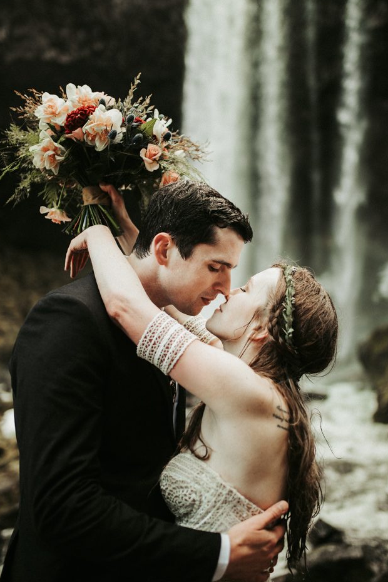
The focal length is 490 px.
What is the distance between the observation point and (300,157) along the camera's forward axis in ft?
39.3

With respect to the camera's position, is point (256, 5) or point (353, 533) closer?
point (353, 533)

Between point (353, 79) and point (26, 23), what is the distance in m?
7.18

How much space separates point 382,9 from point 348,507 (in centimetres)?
1031

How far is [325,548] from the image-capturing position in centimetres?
382

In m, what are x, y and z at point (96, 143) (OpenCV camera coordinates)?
(-0.34, -0.51, 1.71)

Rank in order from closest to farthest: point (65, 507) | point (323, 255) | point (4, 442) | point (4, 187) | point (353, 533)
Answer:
1. point (65, 507)
2. point (353, 533)
3. point (4, 442)
4. point (4, 187)
5. point (323, 255)

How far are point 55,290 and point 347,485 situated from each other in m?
5.44

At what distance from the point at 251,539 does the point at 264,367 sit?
0.54 m

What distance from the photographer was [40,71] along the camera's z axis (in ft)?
32.6

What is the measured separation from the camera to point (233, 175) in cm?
1124

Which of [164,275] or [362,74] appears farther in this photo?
[362,74]

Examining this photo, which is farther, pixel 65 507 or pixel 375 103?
pixel 375 103

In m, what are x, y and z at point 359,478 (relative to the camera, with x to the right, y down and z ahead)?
(2.06, 2.33, 5.97)

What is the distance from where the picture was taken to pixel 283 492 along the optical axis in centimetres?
163

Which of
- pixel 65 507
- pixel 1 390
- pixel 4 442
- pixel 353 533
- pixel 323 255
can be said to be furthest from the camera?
pixel 323 255

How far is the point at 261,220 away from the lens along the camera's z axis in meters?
11.5

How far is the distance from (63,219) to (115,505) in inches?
46.5

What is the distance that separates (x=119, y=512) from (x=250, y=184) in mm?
10825

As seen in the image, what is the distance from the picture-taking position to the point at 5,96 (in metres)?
9.63

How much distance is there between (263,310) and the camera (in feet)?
5.73

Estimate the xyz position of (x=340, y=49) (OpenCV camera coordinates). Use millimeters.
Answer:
(3352, -5542, 11289)

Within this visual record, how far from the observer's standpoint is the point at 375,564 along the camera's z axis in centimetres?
374
